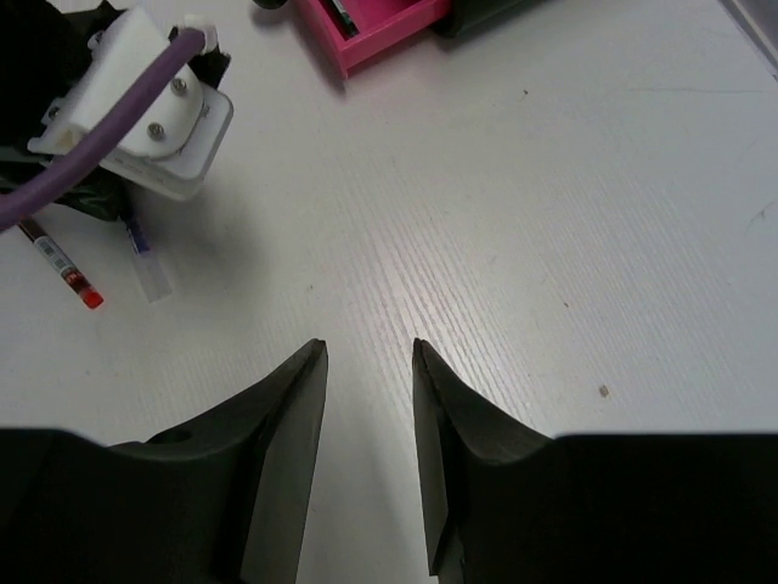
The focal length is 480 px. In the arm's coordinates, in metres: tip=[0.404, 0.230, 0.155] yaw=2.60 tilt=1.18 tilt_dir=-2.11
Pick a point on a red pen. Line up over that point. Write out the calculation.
Red pen: pixel (50, 250)
Where the gripper would land: (377, 394)
Offset right in the image: about -0.208 m
Offset up in the image: about 0.086 m
Image right, in the arm's axes = (cos(yaw), sin(yaw)) = (cos(2.60), sin(2.60)) = (-0.857, 0.516)
Image up, in the arm's axes = (-sin(yaw), cos(yaw)) = (-0.516, -0.857)
Move = offset right * image right + offset up * image up = -0.208 * (-0.857, 0.516) + 0.086 * (-0.516, -0.857) = (0.134, -0.181) m
New position = tip + move = (0.404, 0.230) + (0.134, -0.181) = (0.538, 0.049) m
Distance to move = sqrt(0.134^2 + (-0.181)^2) = 0.225 m
Lined up before moving (within 0.02 m)? 0.225 >= 0.02, so no
